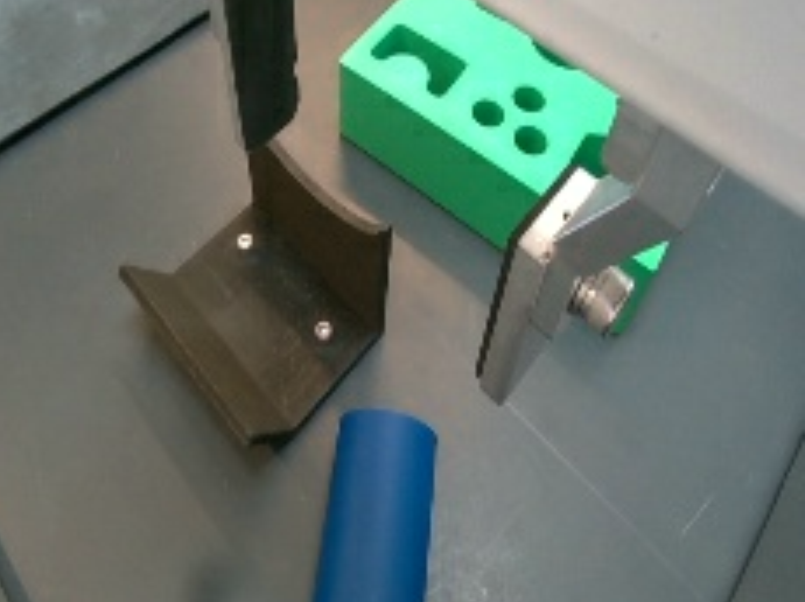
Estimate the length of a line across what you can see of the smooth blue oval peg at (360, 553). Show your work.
Real span ~ 4.7 cm
Opposite edges: (324, 548), (424, 564)
Span in pixels = sqrt((424 - 324)**2 + (564 - 548)**2) = 101 px
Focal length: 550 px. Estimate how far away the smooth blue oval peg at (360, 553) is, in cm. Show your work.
Depth = focal length * real span / span in pixels = 550 * 4.7 / 101 = 25.6 cm
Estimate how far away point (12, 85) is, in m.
0.410
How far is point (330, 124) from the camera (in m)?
0.428
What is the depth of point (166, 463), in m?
0.307
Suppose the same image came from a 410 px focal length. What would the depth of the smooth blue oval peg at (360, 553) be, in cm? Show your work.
Depth = focal length * real span / span in pixels = 410 * 4.7 / 101 = 19.1 cm
